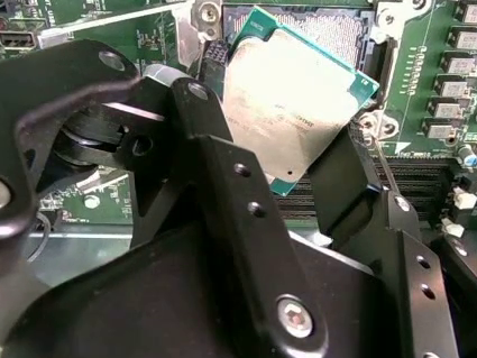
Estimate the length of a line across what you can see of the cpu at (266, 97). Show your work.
Actual size: about 4.3 cm
Endpoints: (226, 70), (330, 140)
Apparent size = sqrt((330 - 226)^2 + (140 - 70)^2) = 125 px
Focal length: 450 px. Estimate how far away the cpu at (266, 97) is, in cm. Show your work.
Distance = focal length * actual size / apparent size = 450 * 4.3 / 125 = 15.5 cm
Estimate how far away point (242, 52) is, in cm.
13.7
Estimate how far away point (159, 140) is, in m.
0.115
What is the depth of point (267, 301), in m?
0.069
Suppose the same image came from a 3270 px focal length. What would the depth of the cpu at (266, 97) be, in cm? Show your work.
Distance = focal length * actual size / apparent size = 3270 * 4.3 / 125 = 112.5 cm
